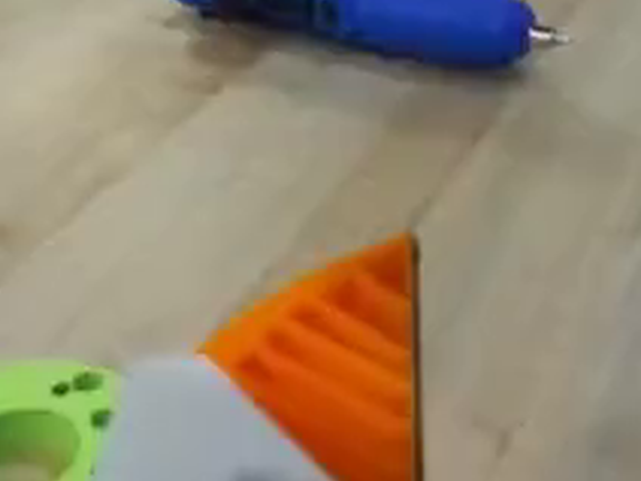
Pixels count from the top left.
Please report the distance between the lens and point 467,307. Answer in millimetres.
433
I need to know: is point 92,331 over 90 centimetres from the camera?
No.
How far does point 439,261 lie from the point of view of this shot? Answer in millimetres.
456
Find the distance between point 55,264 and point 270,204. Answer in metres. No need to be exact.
0.09
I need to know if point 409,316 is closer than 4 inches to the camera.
No.
